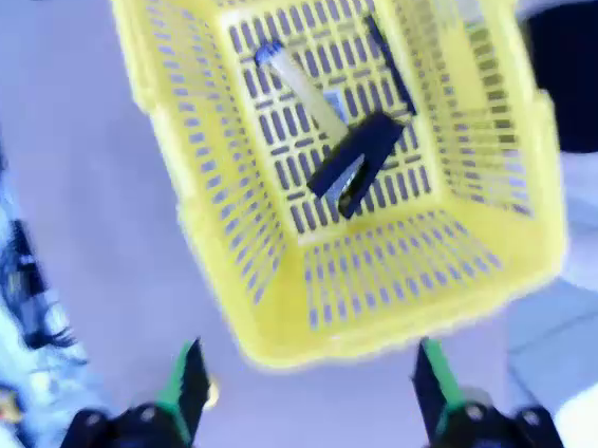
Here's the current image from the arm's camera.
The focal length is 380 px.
How far away does the basket at 213,189 sit from the point where this was shot (inches)?
=> 10.7 in
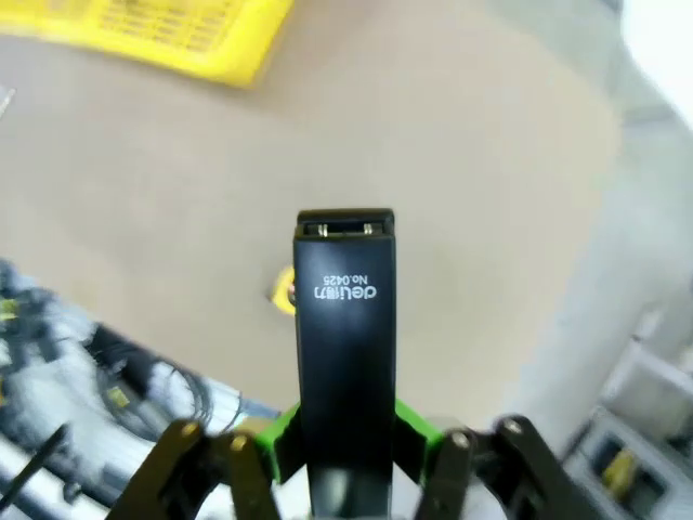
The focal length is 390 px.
How far away does point 134,65 sit from the point where this was shot (inches)?
=> 15.9 in
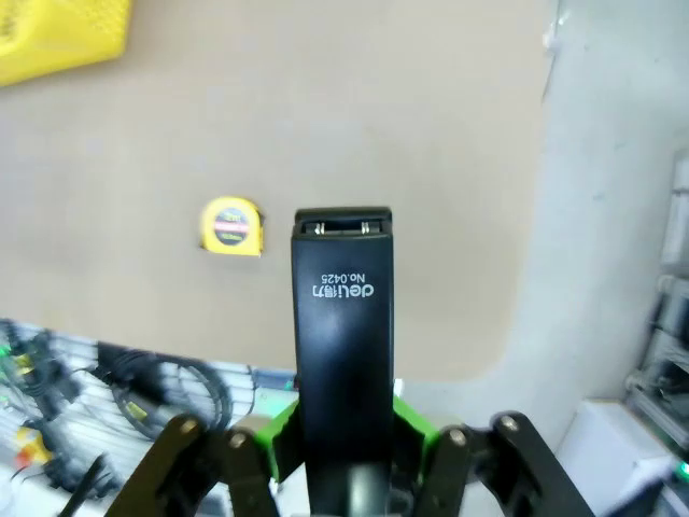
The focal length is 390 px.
How far away does point 447,106 sit from the point where this was shot (inches)?
=> 14.7 in
